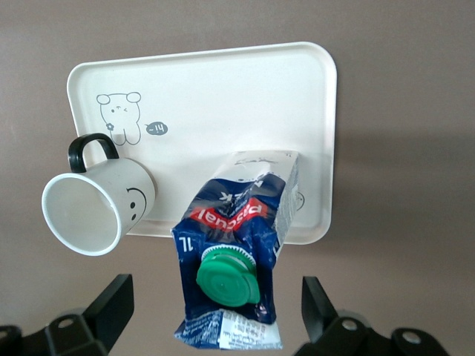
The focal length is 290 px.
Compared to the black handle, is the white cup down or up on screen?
Down.
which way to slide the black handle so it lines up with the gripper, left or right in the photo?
Right.
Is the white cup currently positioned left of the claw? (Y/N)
Y.
